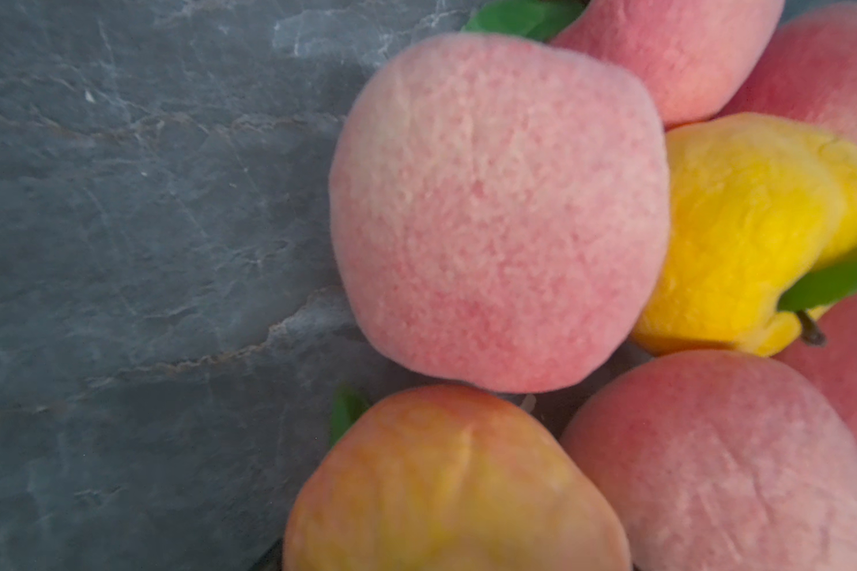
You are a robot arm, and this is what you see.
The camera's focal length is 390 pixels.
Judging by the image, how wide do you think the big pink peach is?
approximately 6.9 centimeters
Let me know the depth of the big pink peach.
approximately 6.5 centimeters
